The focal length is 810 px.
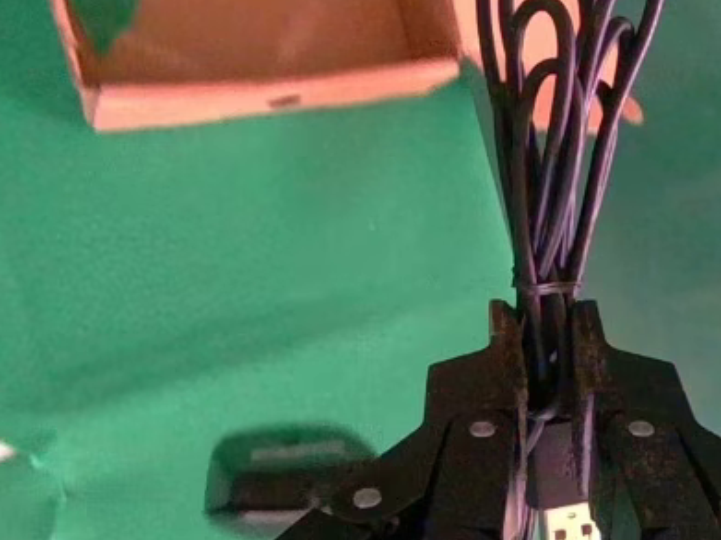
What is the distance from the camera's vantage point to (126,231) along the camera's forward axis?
403 mm

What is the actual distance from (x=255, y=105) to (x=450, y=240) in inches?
5.08

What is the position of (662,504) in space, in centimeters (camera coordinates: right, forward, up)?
(3.6, 9.2, -2.8)

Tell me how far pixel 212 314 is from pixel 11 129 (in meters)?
0.120

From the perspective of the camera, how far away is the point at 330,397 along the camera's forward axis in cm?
42.3

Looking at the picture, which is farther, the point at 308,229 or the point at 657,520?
the point at 308,229

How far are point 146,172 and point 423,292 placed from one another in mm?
152

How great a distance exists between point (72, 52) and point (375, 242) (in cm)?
16.6

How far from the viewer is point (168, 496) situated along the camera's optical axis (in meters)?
0.394

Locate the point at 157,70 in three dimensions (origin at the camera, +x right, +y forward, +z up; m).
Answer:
(-0.096, 0.416, 0.096)

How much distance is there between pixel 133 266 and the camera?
40.1 cm

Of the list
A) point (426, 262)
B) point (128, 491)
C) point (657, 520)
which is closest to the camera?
point (657, 520)

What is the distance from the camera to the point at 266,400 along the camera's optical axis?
16.26 inches

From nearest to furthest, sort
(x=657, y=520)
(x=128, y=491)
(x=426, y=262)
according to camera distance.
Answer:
(x=657, y=520)
(x=128, y=491)
(x=426, y=262)

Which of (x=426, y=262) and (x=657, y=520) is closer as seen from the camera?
(x=657, y=520)

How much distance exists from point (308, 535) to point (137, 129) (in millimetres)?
343

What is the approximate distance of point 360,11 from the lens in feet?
1.492

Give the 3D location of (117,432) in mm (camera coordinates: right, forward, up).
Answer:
(-110, 390, -76)

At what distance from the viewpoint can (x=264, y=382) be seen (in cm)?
41.4

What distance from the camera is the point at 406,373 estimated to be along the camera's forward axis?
1.435 ft

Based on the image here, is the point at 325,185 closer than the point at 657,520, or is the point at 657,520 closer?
the point at 657,520

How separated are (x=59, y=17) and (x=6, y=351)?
149mm

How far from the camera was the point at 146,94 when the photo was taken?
1.208 ft
